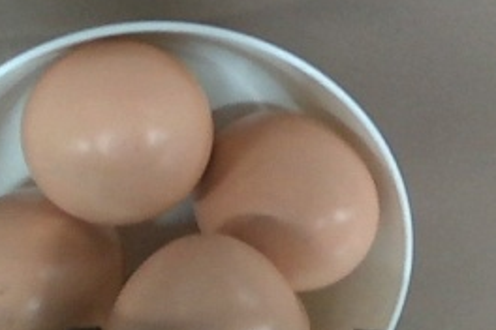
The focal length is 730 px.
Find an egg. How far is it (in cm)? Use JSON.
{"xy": [115, 120], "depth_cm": 14.8}
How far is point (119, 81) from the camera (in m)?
0.151
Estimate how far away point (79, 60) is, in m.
0.153
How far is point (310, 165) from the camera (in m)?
0.163
